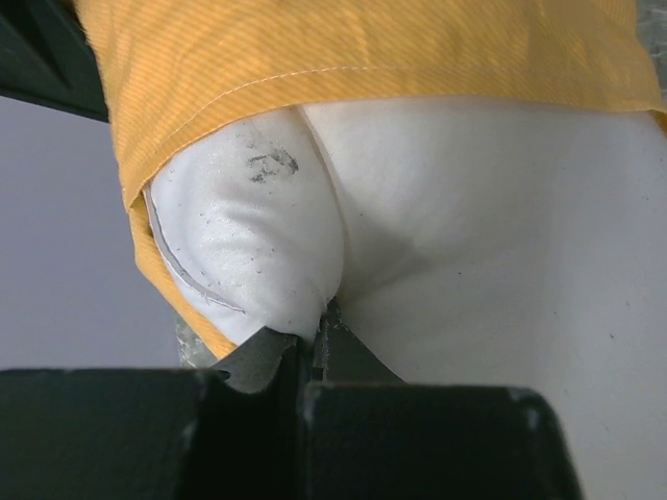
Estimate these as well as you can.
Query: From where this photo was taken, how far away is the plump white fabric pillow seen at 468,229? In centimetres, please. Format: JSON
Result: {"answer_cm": 14.2}
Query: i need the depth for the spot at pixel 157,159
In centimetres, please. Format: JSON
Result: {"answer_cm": 13.6}
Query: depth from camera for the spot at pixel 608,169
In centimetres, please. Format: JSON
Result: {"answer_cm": 16.5}
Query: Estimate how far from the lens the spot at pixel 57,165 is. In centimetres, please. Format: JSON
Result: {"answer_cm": 59.7}
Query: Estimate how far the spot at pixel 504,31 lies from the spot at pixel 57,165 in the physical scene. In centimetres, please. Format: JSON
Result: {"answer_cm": 65.7}
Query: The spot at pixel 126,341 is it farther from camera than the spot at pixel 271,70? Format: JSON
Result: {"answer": true}
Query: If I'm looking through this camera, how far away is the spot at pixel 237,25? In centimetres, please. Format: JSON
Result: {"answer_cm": 12.2}
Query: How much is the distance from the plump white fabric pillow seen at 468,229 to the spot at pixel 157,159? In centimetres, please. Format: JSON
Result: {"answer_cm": 10.9}
